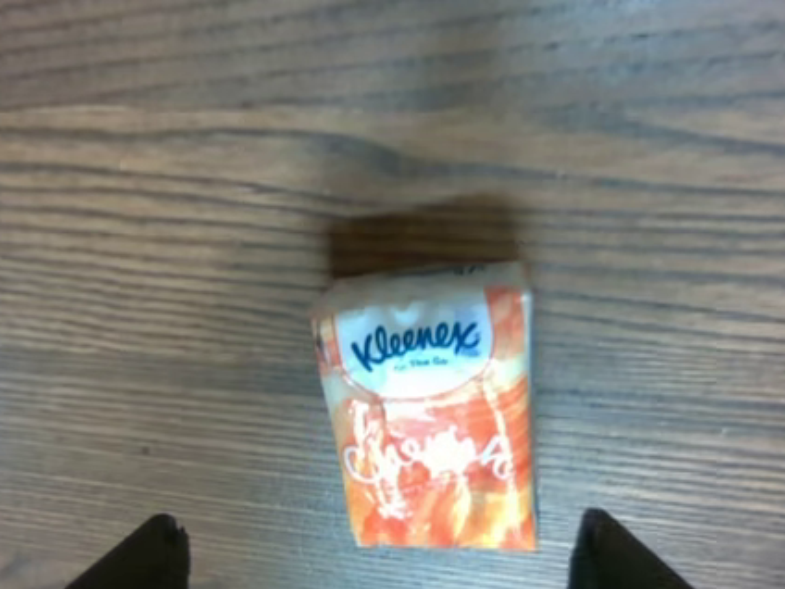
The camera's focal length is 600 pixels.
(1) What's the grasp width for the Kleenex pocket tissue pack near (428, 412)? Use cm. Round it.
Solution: 5cm
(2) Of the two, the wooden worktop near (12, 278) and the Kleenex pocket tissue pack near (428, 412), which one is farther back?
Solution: The wooden worktop
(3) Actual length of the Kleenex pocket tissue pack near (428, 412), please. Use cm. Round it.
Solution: 7cm
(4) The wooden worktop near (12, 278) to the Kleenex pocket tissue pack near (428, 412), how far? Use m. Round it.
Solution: 0.13m
